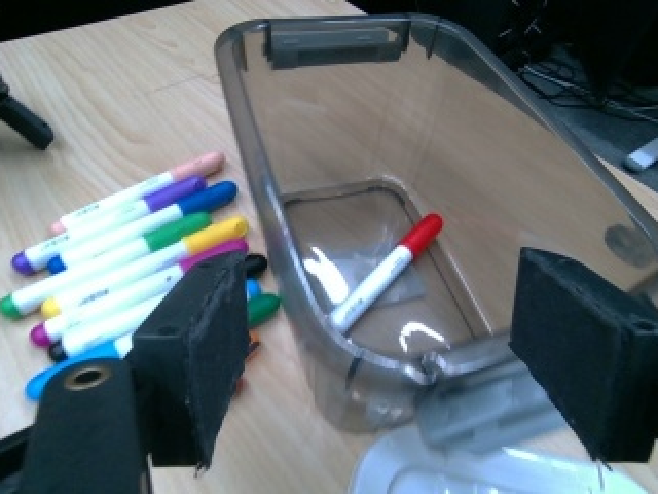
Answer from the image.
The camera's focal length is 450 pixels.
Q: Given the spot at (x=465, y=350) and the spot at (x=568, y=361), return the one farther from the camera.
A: The spot at (x=465, y=350).
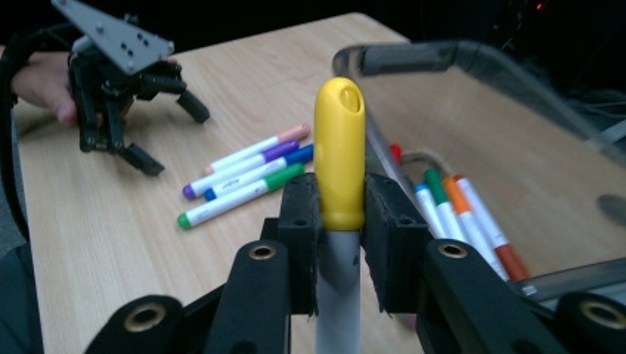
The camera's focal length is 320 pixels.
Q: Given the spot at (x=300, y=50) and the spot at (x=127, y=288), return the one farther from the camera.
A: The spot at (x=300, y=50).
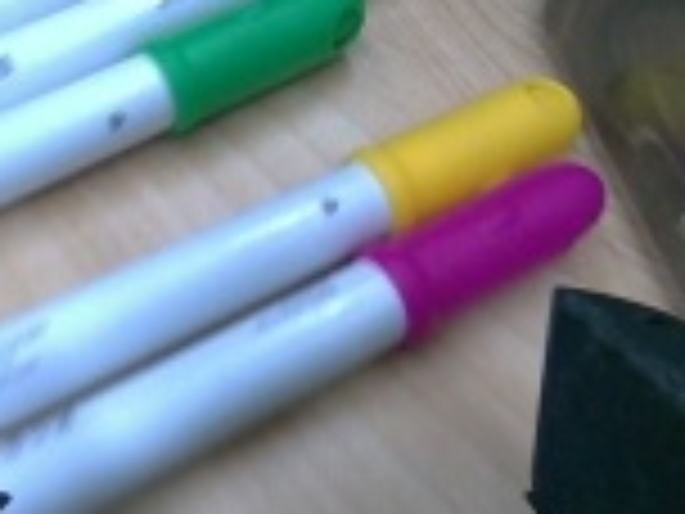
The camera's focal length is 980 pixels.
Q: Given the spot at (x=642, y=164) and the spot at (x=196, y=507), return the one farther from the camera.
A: The spot at (x=642, y=164).
